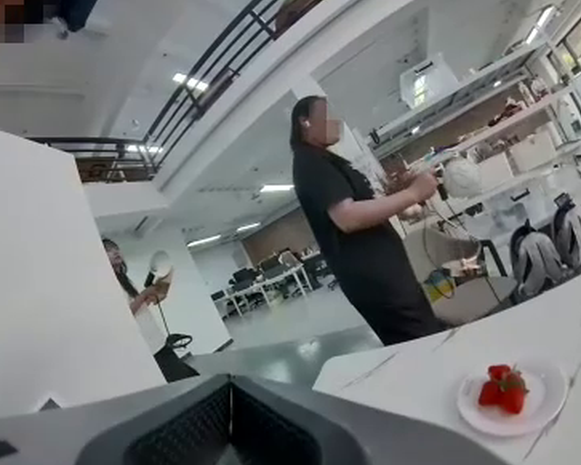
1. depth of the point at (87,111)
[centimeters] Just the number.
375
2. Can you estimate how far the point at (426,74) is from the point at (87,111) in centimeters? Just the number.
577
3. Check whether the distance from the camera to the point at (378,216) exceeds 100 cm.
nope
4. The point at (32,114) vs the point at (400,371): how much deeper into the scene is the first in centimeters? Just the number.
257
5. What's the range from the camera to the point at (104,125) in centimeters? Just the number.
398
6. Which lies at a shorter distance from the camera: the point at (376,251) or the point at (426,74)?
point at (376,251)
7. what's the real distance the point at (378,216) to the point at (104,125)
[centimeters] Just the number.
565
